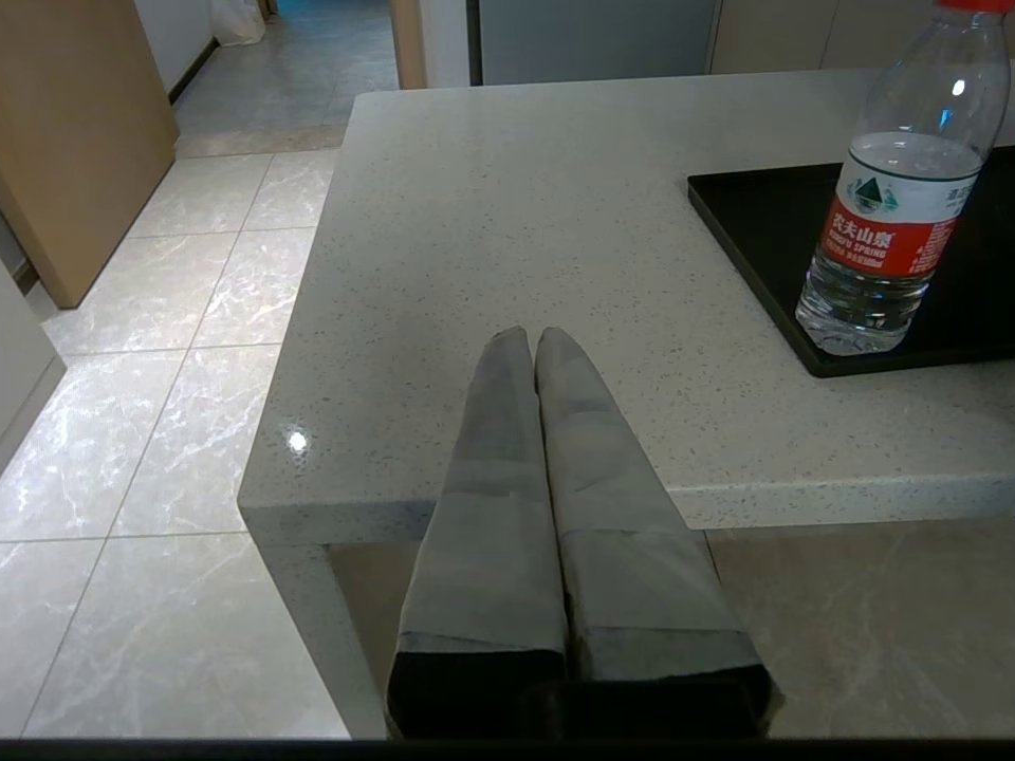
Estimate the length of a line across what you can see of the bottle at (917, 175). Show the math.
Real size ≈ 6.8 cm
Edges: (849, 146), (968, 197)
Size in the image = sqrt((968 - 849)^2 + (197 - 146)^2) = 129 px
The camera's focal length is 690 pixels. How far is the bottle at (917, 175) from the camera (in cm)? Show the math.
Depth = focal length * real size / size in the image = 690 * 6.8 / 129 = 36.4 cm
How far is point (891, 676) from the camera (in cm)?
108.9
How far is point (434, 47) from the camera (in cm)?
208.4
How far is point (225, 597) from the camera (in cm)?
131.4
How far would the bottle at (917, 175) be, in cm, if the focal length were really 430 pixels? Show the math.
Depth = focal length * real size / size in the image = 430 * 6.8 / 129 = 22.7 cm
